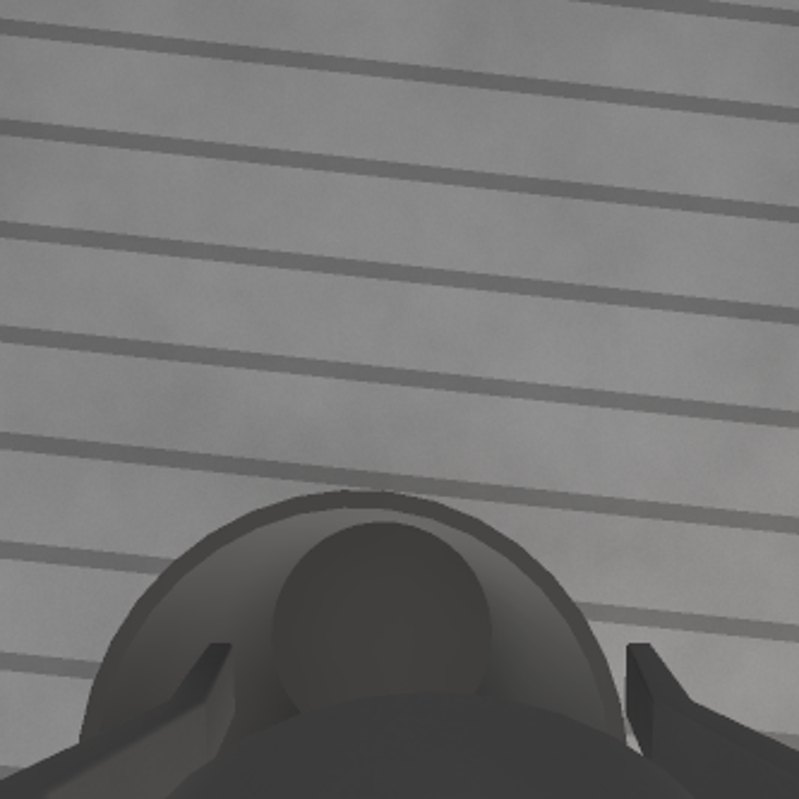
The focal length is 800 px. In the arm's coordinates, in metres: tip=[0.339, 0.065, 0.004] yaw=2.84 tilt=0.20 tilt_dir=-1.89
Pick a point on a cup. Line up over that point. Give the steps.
Cup: pixel (356, 617)
Going straight down, the gripper lands at: (429, 599)
Gap right in the image ≈ -0.019 m
Gap up in the image ≈ -0.005 m
Image right, in the arm's axes = (cos(yaw), sin(yaw)) = (cos(2.84), sin(2.84)) = (-0.955, 0.297)
Image up, in the arm's axes = (-sin(yaw), cos(yaw)) = (-0.297, -0.955)
Move = gap right × image right + gap up × image up = -0.019 × (-0.955, 0.297) + (-0.005) × (-0.297, -0.955) = (0.020, -0.001) m
Target = tip + move = (0.339, 0.065) + (0.020, -0.001) = (0.359, 0.064) m
Length of the move = √(0.020² + (-0.001)²) = 0.02002 m
Already lined up (within 0.02 m)? 0.02002 ≥ 0.02, so no
